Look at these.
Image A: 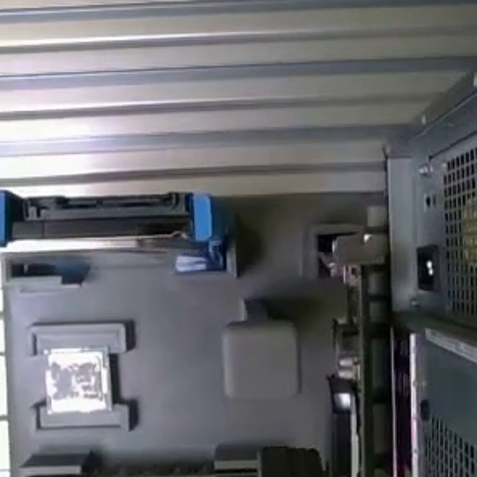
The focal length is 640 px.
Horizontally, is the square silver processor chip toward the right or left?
left
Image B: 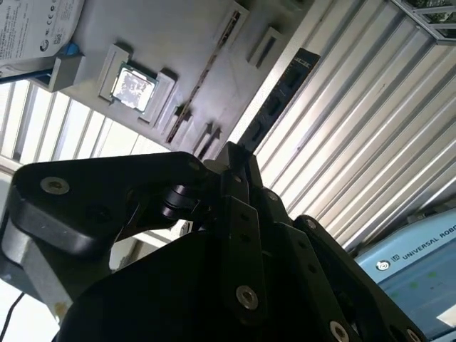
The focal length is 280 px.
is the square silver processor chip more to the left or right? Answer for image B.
left
